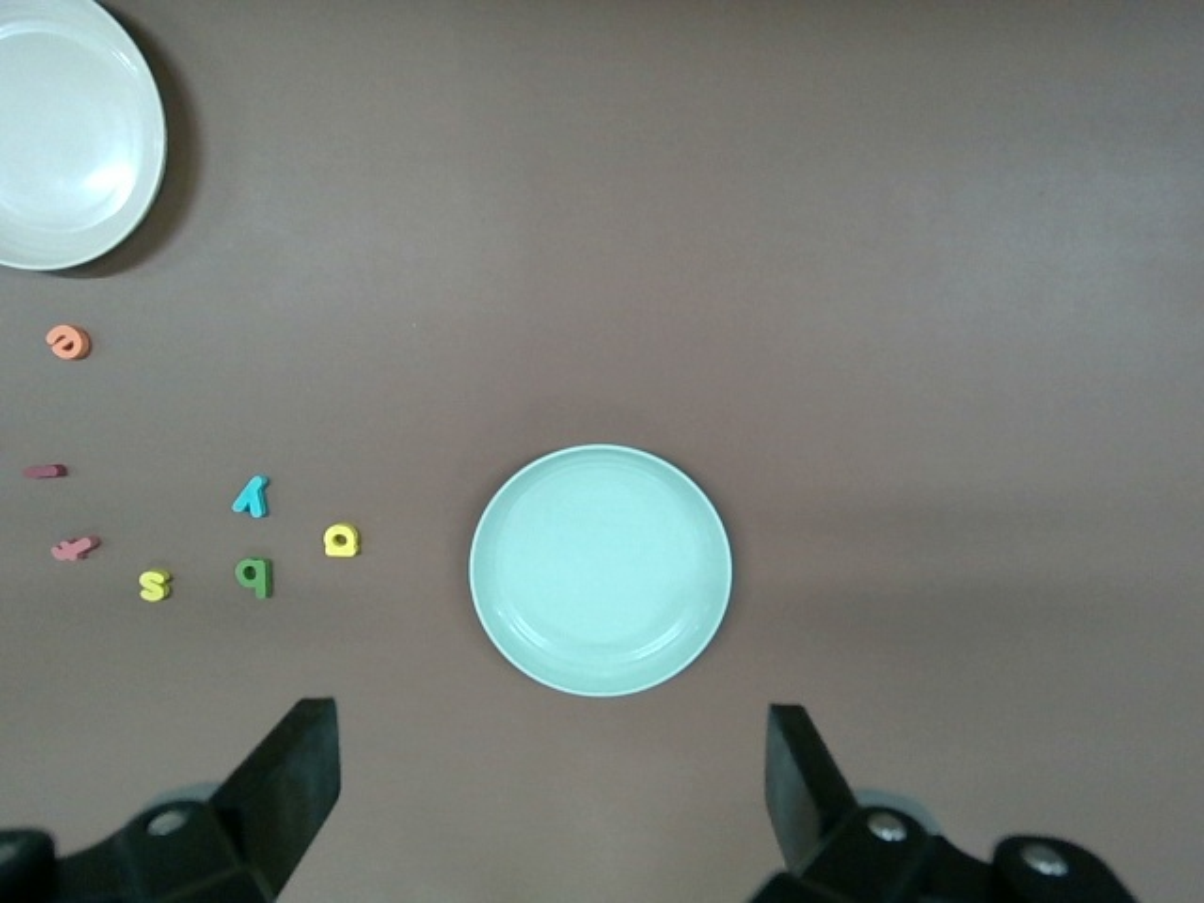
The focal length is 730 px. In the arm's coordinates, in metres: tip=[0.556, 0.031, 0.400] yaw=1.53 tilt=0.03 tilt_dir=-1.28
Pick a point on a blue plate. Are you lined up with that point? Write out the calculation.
Blue plate: at (599, 565)
Going straight down, the gripper lands at: (603, 467)
Error right in the image ≈ -0.005 m
Error up in the image ≈ -0.079 m
Image right, in the arm's axes = (cos(yaw), sin(yaw)) = (cos(1.53), sin(1.53)) = (0.041, 0.999)
Image up, in the arm's axes = (-sin(yaw), cos(yaw)) = (-0.999, 0.041)
Move = error right × image right + error up × image up = -0.005 × (0.041, 0.999) + (-0.079) × (-0.999, 0.041) = (0.079, -0.008) m
New position = tip + move = (0.556, 0.031) + (0.079, -0.008) = (0.635, 0.023) m
Length of the move = √(0.079² + (-0.008)²) = 0.079 m
Lined up (within 0.02 m)? 0.079 ≥ 0.02, so no
